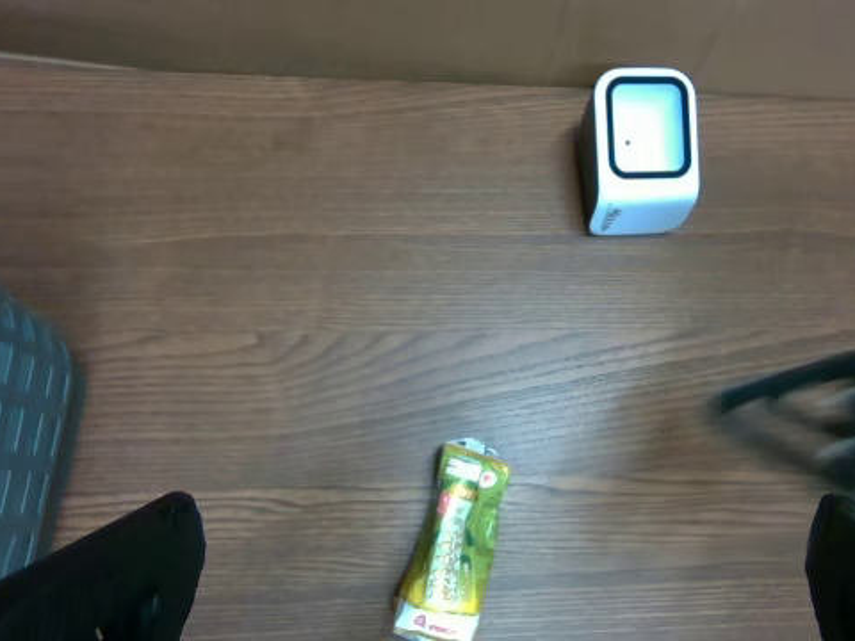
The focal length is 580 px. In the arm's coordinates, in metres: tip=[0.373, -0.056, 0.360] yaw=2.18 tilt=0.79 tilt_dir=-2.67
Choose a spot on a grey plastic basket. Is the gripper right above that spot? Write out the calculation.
Grey plastic basket: at (4, 381)
Going straight down, the gripper lands at: (429, 518)
Gap right in the picture ≈ -0.251 m
Gap up in the picture ≈ 0.073 m
Picture right, in the arm's axes = (cos(yaw), sin(yaw)) = (cos(2.18), sin(2.18)) = (-0.572, 0.820)
Picture up, in the arm's axes = (-sin(yaw), cos(yaw)) = (-0.820, -0.572)
Move = gap right × picture right + gap up × picture up = -0.251 × (-0.572, 0.820) + 0.073 × (-0.820, -0.572) = (0.084, -0.248) m
Goal = tip + move = (0.373, -0.056) + (0.084, -0.248) = (0.457, -0.304) m
Distance to move = √(0.084² + (-0.248)²) = 0.262 m
Lined up (within 0.02 m)? 0.262 ≥ 0.02, so no
